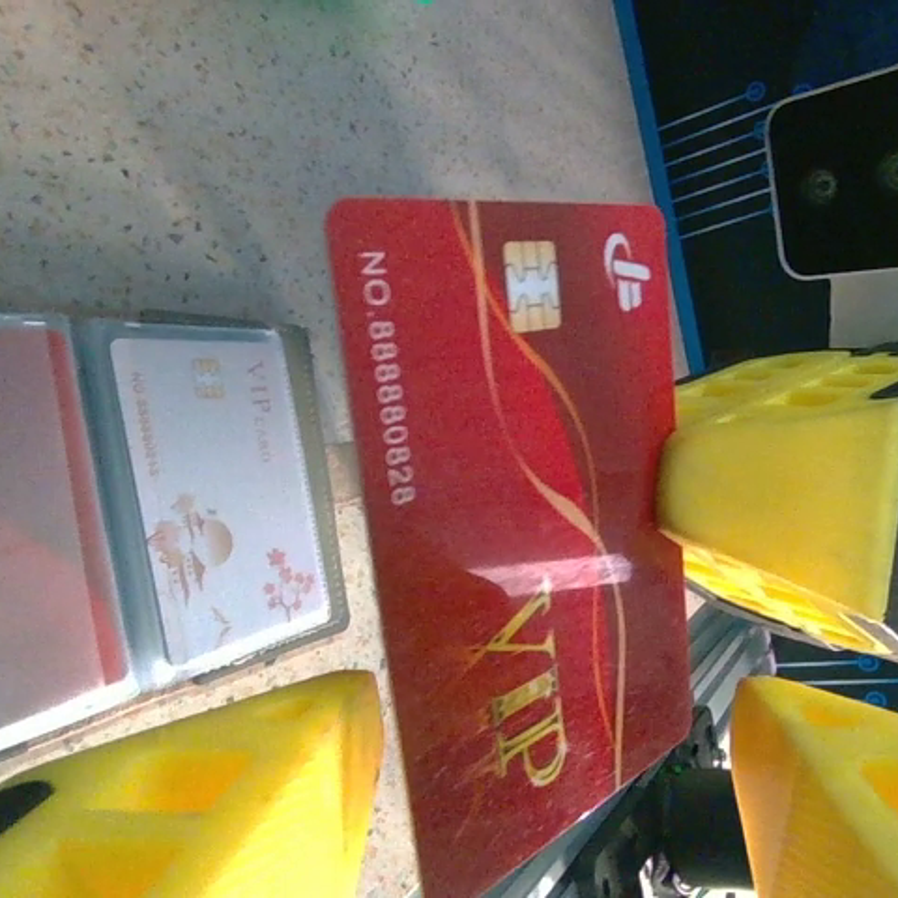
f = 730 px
> After turning the image 90 degrees counterclockwise, is the thin red plastic credit card at (507, 562) above or below the flat white plastic card at (217, 496)?
above
> If the arm picks up the flat white plastic card at (217, 496) and sets it down on the thin red plastic credit card at (507, 562), is its sideways motion in the image leftward?
no
